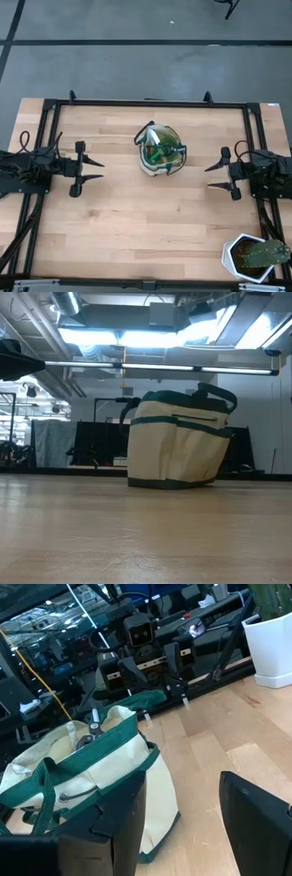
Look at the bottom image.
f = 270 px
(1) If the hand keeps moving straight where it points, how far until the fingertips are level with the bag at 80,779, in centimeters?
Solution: 13.7cm
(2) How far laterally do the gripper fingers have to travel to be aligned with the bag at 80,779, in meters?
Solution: 0.086m to the left
